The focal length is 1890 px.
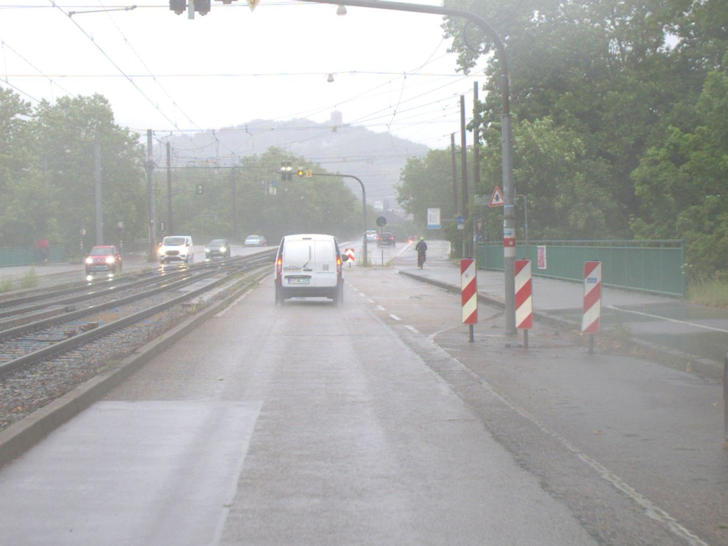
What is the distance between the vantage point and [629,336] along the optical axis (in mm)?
28856

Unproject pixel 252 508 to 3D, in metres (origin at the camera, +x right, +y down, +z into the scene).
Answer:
(-0.63, 1.32, 10.71)

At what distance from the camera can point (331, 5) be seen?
3119 cm

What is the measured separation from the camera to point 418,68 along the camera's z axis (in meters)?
27.6

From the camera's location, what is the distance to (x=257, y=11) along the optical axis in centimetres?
3115

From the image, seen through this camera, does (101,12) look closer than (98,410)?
No

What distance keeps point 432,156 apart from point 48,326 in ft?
30.0

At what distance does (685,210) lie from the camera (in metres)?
47.8

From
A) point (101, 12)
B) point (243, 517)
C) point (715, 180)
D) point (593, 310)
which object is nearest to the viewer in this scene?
point (243, 517)

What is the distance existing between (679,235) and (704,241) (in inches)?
90.9

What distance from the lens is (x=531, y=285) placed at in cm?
2758

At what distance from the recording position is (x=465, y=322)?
2934 centimetres

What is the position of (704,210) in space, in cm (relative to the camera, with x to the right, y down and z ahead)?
(824, -149, 4584)

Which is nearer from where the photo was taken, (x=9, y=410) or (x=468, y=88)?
(x=9, y=410)

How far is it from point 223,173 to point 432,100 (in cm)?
498

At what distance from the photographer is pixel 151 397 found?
713 inches

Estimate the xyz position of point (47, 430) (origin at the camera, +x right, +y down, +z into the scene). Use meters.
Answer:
(-2.38, 1.17, 14.16)

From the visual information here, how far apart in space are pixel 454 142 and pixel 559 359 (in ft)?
14.6

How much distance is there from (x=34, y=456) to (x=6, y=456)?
27.9 inches

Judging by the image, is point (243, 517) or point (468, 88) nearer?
point (243, 517)

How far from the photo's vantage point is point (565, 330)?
104 feet

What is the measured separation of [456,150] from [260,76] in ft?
16.6

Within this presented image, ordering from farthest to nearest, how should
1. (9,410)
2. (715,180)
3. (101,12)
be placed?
(715,180)
(101,12)
(9,410)
